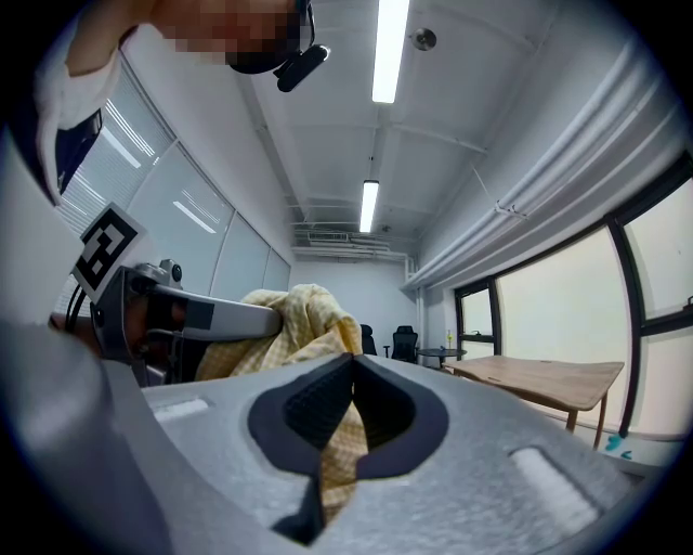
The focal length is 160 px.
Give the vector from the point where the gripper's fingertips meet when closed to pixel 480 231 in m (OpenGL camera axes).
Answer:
(1.442, 0.535, -1.353)

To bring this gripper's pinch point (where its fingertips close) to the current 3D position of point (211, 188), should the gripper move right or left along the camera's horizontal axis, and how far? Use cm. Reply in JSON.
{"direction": "left", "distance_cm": 162.2}

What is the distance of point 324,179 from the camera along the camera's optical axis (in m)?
2.85

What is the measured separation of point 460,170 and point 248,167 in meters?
3.42

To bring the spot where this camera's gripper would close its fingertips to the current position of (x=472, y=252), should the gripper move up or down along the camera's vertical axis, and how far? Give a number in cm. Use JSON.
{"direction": "up", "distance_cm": 38.4}

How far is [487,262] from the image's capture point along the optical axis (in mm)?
1942

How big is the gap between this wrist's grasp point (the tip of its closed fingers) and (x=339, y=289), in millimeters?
4151

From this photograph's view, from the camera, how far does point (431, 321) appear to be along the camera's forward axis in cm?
352.6

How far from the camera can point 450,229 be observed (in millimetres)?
2654

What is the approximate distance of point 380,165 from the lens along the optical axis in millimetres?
2254

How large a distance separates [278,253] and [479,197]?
12.574 ft

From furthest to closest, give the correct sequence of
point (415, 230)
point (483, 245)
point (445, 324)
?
point (415, 230) > point (445, 324) > point (483, 245)

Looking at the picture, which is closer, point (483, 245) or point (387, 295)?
point (483, 245)

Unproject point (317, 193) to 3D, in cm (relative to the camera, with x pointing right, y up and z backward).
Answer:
(-63.9, 173.6, -320.3)

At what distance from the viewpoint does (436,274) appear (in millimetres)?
2946

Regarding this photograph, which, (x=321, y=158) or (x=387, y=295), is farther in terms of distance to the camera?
(x=387, y=295)

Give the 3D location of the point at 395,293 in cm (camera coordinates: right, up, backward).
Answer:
(125.5, -46.0, -418.6)

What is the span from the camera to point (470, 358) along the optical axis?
2397 mm

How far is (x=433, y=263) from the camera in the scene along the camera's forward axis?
2.48 meters

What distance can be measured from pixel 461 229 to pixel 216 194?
11.798 ft

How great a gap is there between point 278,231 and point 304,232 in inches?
38.28

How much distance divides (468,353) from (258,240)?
4.38 metres

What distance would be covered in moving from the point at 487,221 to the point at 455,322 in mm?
2335

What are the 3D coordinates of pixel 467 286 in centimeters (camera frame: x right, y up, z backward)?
(229.5, -21.1, -273.9)

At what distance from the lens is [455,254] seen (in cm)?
201.0

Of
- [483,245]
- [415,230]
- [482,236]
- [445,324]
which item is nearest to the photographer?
[482,236]
